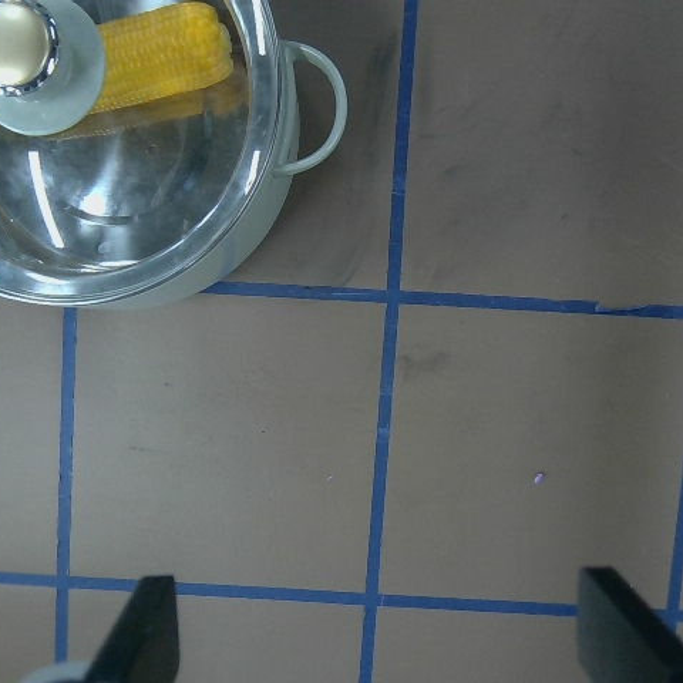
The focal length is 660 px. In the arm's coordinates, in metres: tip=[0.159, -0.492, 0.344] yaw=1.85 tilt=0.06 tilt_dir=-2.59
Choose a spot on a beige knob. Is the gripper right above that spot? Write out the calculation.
Beige knob: at (9, 46)
Going straight down, the gripper lands at: (348, 402)
Gap right in the image ≈ -0.147 m
Gap up in the image ≈ 0.183 m
Image right, in the arm's axes = (cos(yaw), sin(yaw)) = (cos(1.85), sin(1.85)) = (-0.276, 0.961)
Image up, in the arm's axes = (-sin(yaw), cos(yaw)) = (-0.961, -0.276)
Move = gap right * image right + gap up * image up = -0.147 * (-0.276, 0.961) + 0.183 * (-0.961, -0.276) = (-0.135, -0.192) m
Goal = tip + move = (0.159, -0.492) + (-0.135, -0.192) = (0.024, -0.684) m
Distance to move = sqrt((-0.135)^2 + (-0.192)^2) = 0.235 m
Lined up (within 0.02 m)? 0.235 >= 0.02, so no
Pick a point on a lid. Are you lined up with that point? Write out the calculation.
Lid: at (94, 212)
Going straight down, the gripper lands at: (348, 402)
Gap right in the image ≈ -0.155 m
Gap up in the image ≈ 0.130 m
Image right, in the arm's axes = (cos(yaw), sin(yaw)) = (cos(1.85), sin(1.85)) = (-0.276, 0.961)
Image up, in the arm's axes = (-sin(yaw), cos(yaw)) = (-0.961, -0.276)
Move = gap right * image right + gap up * image up = -0.155 * (-0.276, 0.961) + 0.130 * (-0.961, -0.276) = (-0.082, -0.185) m
Goal = tip + move = (0.159, -0.492) + (-0.082, -0.185) = (0.077, -0.677) m
Distance to move = sqrt((-0.082)^2 + (-0.185)^2) = 0.202 m
Lined up (within 0.02 m)? 0.202 >= 0.02, so no
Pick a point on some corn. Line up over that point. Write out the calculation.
Corn: at (170, 50)
Going straight down, the gripper lands at: (348, 402)
Gap right in the image ≈ -0.103 m
Gap up in the image ≈ 0.221 m
Image right, in the arm's axes = (cos(yaw), sin(yaw)) = (cos(1.85), sin(1.85)) = (-0.276, 0.961)
Image up, in the arm's axes = (-sin(yaw), cos(yaw)) = (-0.961, -0.276)
Move = gap right * image right + gap up * image up = -0.103 * (-0.276, 0.961) + 0.221 * (-0.961, -0.276) = (-0.184, -0.160) m
Goal = tip + move = (0.159, -0.492) + (-0.184, -0.160) = (-0.025, -0.652) m
Distance to move = sqrt((-0.184)^2 + (-0.160)^2) = 0.244 m
Lined up to begin with (within 0.02 m)? 0.244 >= 0.02, so no
